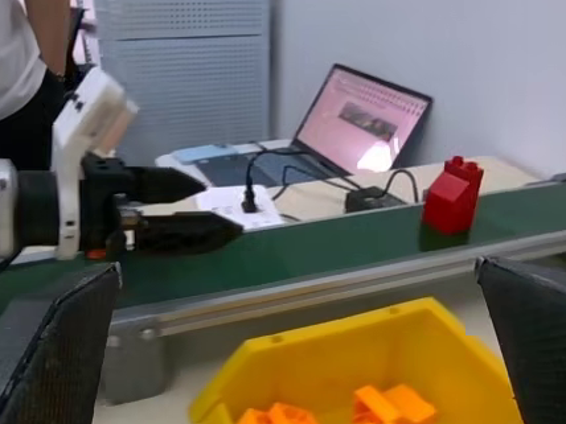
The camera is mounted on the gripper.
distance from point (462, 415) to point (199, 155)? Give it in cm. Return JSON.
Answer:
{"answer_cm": 92.6}
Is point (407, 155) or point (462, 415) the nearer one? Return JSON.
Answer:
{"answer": "point (462, 415)"}
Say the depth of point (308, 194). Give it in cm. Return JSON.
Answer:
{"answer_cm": 71.1}
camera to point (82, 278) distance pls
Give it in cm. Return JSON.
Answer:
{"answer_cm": 8.6}
